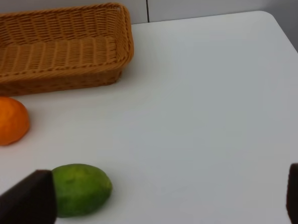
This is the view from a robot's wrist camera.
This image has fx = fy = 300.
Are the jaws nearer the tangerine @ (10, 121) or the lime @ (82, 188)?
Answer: The lime.
